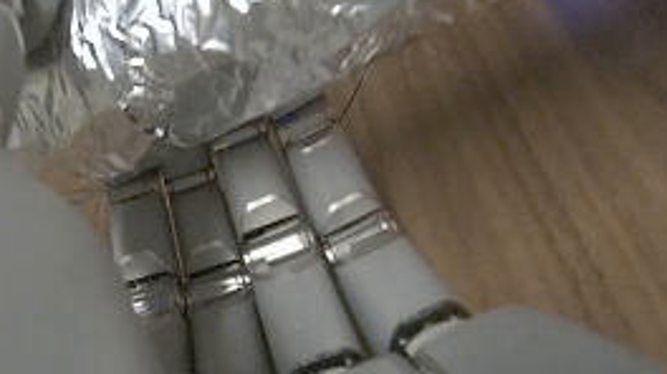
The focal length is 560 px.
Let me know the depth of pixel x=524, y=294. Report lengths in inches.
6.0 in

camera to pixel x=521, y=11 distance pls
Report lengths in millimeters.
207 mm

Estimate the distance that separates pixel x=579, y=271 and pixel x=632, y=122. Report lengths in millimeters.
38 mm

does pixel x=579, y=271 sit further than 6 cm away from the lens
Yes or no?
yes

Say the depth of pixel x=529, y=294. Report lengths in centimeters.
15.2 cm

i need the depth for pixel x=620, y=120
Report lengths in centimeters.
16.7 cm

